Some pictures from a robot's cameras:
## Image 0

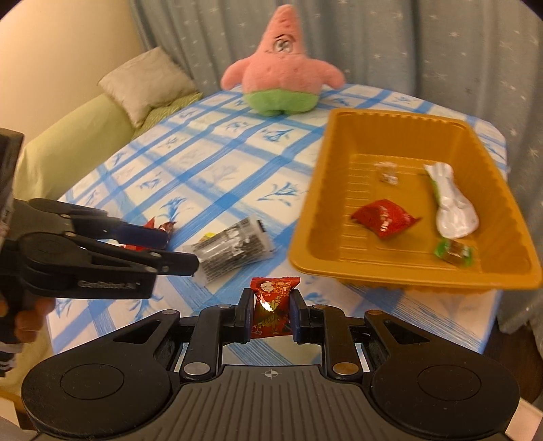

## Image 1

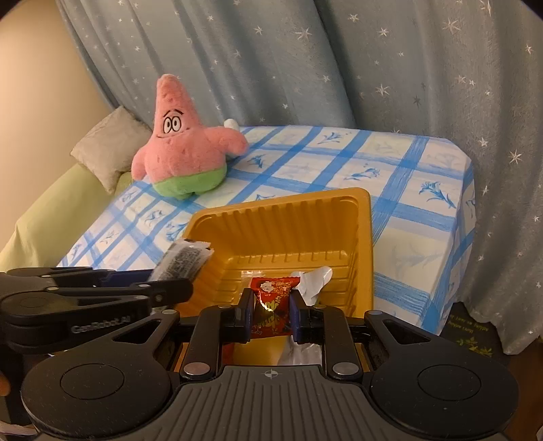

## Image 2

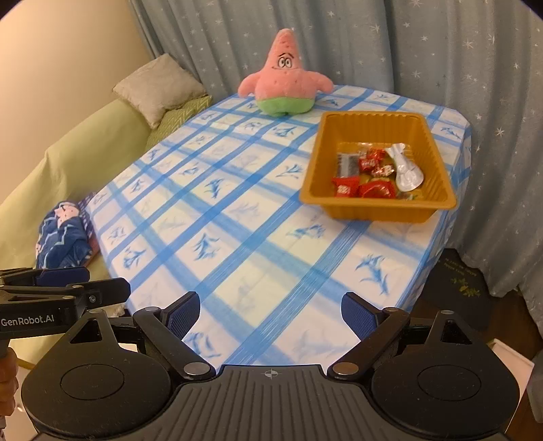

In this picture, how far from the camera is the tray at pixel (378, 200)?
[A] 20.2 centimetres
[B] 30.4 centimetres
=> [B] 30.4 centimetres
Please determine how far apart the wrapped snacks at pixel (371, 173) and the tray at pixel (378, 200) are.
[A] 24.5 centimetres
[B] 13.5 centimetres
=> [B] 13.5 centimetres
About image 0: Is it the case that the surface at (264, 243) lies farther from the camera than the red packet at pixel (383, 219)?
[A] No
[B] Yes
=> [B] Yes
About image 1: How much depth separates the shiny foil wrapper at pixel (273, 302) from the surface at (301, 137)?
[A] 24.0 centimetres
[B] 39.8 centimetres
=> [B] 39.8 centimetres
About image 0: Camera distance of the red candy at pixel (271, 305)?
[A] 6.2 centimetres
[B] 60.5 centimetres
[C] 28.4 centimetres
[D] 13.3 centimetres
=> [D] 13.3 centimetres
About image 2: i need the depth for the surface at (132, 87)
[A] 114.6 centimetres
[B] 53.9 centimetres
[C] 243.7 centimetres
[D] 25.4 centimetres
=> [A] 114.6 centimetres
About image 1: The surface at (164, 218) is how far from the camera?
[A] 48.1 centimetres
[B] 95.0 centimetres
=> [A] 48.1 centimetres
